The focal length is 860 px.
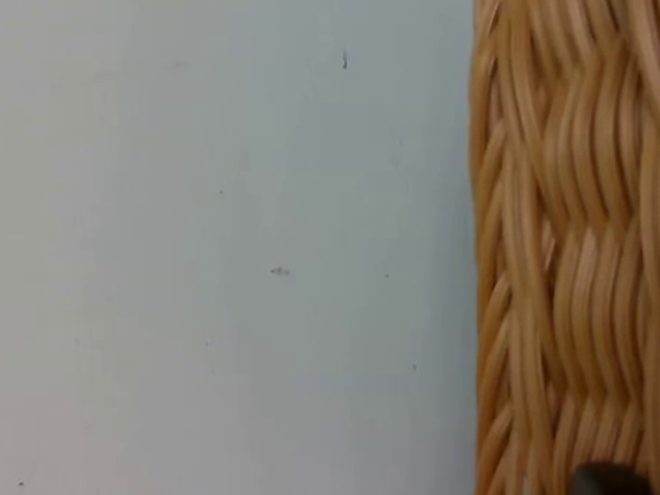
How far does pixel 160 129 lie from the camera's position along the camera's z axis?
0.833 feet

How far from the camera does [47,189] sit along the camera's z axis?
23.5 cm

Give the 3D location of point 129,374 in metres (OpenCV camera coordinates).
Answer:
(-0.056, 0.036, 0.244)

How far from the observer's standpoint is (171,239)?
253 mm

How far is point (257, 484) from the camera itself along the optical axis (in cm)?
26.3

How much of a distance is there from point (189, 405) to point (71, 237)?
0.193 ft

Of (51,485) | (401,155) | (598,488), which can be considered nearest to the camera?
(598,488)

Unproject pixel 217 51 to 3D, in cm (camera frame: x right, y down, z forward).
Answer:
(-3.4, -5.9, 26.6)

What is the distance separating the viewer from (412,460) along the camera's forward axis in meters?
0.294

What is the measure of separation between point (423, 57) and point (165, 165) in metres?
0.107

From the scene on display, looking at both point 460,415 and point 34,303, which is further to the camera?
point 460,415

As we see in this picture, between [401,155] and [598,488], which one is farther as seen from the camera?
[401,155]

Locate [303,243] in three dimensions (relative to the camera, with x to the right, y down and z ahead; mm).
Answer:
(-8, -1, 279)

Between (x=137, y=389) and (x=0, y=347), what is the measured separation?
3.9 cm

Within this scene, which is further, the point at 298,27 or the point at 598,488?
the point at 298,27

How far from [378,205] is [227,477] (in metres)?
0.102

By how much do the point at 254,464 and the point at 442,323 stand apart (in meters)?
0.086

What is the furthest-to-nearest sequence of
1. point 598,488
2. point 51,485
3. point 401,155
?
1. point 401,155
2. point 51,485
3. point 598,488

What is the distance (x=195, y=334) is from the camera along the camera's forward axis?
0.255 m

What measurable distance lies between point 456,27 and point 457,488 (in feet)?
0.545

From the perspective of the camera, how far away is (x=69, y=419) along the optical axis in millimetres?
234

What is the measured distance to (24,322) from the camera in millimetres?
229

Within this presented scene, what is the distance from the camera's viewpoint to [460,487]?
305mm
